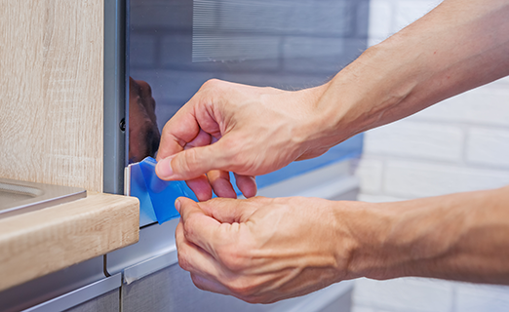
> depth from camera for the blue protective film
The blue protective film appears at a camera distance of 51.2 cm.
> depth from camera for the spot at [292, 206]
The spot at [292, 206] appears at a camera distance of 46.6 cm.
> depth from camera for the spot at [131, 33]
The spot at [131, 33] appears at a camera distance of 45.6 cm.
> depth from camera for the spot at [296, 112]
The spot at [296, 112] appears at a camera distance of 51.5 cm.
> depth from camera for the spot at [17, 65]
The spot at [17, 65] appears at a camera distance of 46.8 cm.
